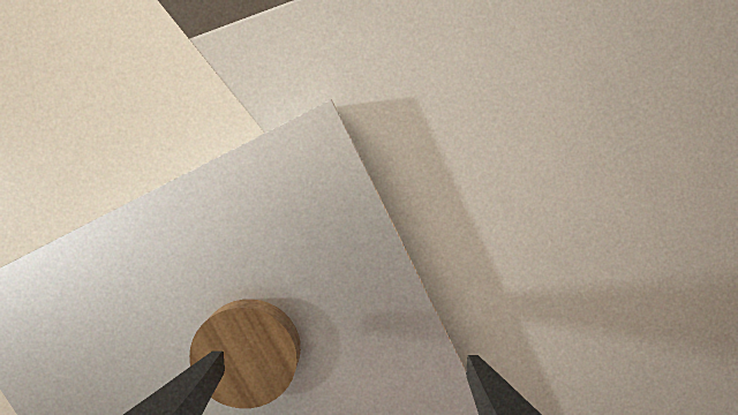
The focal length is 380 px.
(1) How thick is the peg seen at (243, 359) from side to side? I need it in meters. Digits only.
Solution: 0.05
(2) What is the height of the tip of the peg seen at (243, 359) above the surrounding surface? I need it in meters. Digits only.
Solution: 0.01
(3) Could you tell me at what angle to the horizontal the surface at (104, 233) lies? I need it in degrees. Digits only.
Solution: 0
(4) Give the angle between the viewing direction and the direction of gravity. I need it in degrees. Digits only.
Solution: 7
